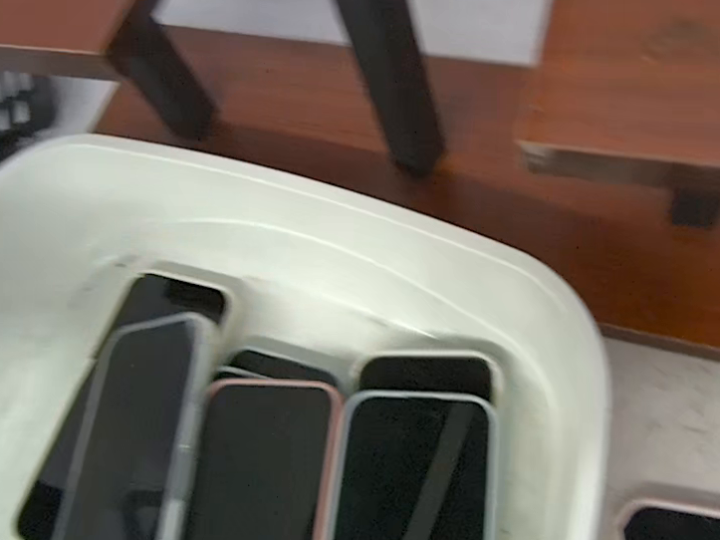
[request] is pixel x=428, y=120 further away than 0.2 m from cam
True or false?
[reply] true
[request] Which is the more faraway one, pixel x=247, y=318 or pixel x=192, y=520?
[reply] pixel x=247, y=318
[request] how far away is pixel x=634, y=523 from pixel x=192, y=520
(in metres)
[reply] 0.214
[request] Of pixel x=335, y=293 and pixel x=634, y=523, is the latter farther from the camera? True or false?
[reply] false
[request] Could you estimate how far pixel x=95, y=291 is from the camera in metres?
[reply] 0.447
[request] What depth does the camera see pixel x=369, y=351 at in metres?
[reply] 0.373
